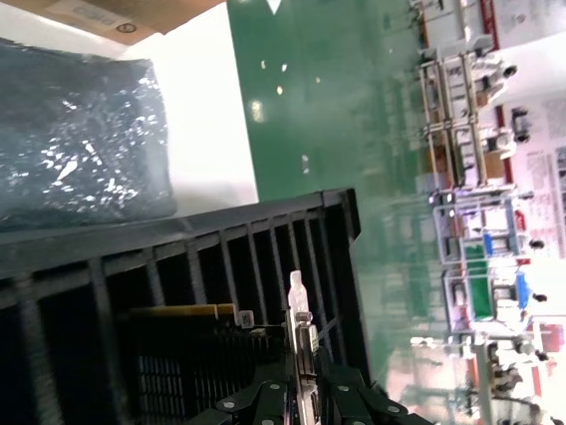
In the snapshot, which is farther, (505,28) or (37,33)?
(505,28)

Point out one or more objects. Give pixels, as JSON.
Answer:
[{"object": "dark board", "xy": [195, 377]}, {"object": "bracket", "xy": [302, 356]}]

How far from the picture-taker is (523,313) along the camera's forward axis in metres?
5.97

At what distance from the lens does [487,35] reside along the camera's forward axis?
5851 millimetres

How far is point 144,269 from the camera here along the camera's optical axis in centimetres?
25.5

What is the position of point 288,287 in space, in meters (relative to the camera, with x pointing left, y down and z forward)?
(-0.006, 0.080, 0.416)

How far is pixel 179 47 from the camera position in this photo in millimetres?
496

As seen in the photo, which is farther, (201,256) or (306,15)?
(306,15)

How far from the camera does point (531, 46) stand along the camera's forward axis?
572.4 cm

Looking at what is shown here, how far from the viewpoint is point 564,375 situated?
591.8 cm

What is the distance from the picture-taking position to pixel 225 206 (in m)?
0.53

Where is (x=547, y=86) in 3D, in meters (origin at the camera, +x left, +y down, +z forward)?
(-3.893, -1.857, 5.701)

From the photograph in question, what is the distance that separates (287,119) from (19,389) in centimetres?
222.7

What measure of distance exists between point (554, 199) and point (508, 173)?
736 millimetres

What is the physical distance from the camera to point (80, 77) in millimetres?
354

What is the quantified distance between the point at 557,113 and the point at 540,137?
0.39 metres

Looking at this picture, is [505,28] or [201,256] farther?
[505,28]

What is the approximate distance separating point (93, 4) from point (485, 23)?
23.090 ft
